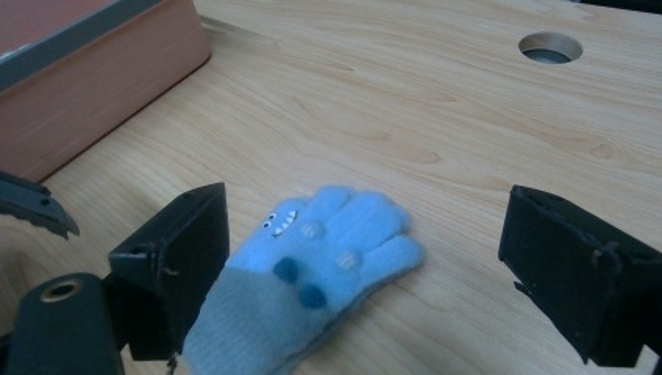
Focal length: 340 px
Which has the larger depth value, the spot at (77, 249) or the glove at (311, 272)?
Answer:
spot at (77, 249)
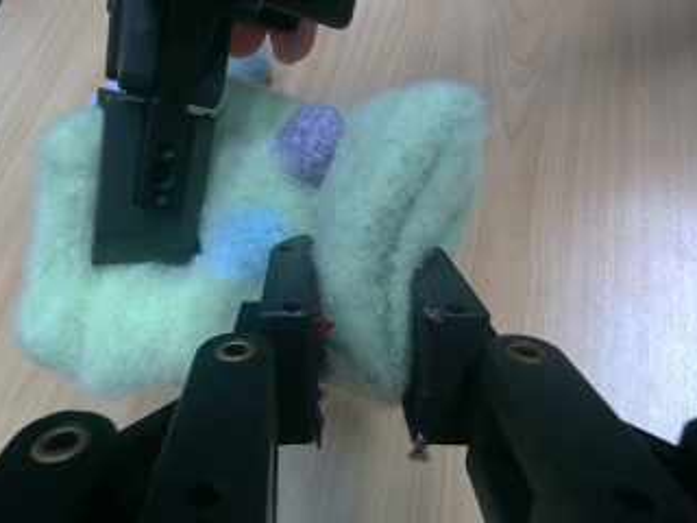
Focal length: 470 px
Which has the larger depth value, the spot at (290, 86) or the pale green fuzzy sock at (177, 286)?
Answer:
spot at (290, 86)
